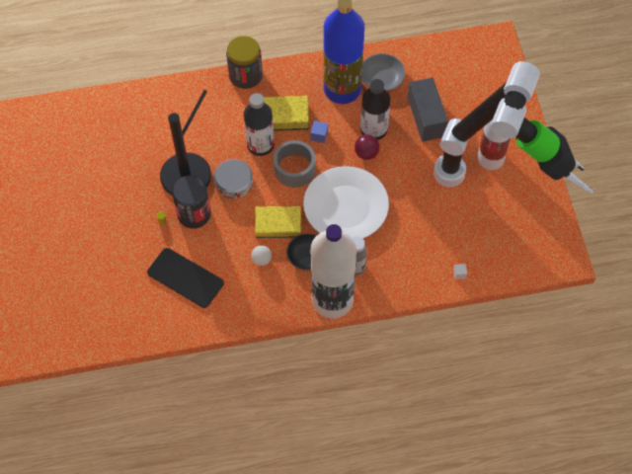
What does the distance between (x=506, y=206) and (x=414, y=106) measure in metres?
0.309

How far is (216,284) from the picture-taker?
2466mm

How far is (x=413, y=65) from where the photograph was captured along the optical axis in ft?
8.952

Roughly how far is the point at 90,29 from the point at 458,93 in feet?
5.085

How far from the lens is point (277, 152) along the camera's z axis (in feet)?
8.422

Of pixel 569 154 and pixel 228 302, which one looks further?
pixel 228 302

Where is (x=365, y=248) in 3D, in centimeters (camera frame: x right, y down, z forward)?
(10.3, 2.3, 241.8)

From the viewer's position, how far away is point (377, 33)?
3.763 metres

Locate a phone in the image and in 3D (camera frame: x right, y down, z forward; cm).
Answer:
(186,277), at (-27.4, 8.7, 247.4)

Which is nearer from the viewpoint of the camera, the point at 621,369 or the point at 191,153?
the point at 191,153

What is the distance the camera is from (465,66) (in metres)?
2.726

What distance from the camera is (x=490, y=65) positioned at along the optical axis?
272.7cm

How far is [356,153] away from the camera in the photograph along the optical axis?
8.485 feet

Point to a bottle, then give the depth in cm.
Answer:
[343, 53], 250.8 cm

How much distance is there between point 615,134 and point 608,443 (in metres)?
0.983

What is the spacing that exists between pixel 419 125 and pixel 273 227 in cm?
41.3

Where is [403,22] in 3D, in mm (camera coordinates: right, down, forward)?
(282, -694, 3782)

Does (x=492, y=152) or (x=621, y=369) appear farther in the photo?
(x=621, y=369)

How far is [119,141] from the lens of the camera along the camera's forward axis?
2.638 meters
